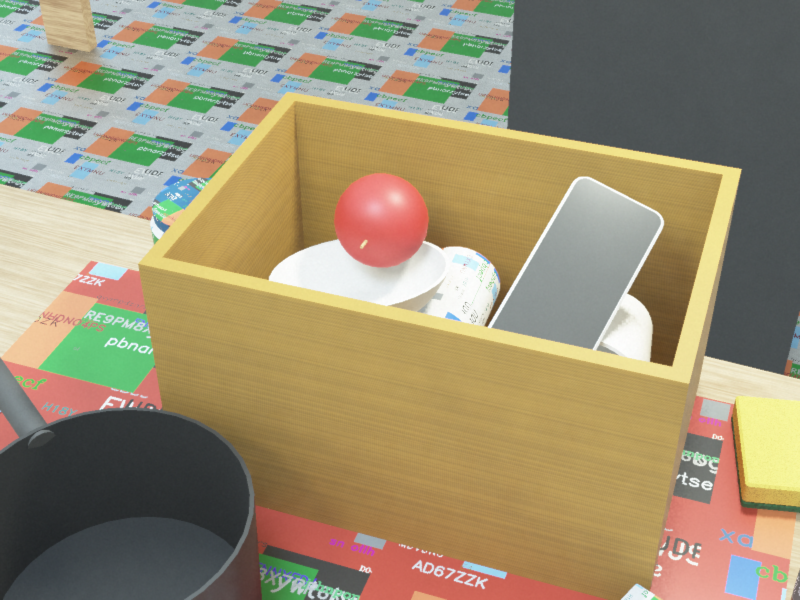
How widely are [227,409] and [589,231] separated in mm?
300

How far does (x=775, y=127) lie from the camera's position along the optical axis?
6.548 ft

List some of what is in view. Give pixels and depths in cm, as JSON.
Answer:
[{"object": "phone", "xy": [580, 267], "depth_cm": 89.8}]

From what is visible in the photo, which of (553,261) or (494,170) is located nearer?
(553,261)

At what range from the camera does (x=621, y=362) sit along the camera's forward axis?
2.508 ft

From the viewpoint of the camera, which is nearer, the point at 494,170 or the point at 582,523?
the point at 582,523

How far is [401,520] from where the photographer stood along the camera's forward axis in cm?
91.7

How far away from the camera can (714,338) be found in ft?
7.50

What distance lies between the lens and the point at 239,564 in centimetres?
78.8

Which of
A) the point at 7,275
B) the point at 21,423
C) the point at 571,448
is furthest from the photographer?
the point at 7,275

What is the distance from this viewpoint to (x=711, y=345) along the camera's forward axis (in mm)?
2300

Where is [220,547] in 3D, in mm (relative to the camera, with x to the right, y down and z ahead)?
(-136, 188, 927)

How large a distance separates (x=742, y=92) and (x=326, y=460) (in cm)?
131.9

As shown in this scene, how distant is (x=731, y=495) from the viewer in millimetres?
972

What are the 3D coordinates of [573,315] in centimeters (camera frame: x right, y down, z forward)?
(12.5, 1.1, 88.4)

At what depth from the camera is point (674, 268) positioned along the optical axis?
100.1 cm

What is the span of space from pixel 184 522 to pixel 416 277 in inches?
10.49

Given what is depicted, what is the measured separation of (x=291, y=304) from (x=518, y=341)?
0.512ft
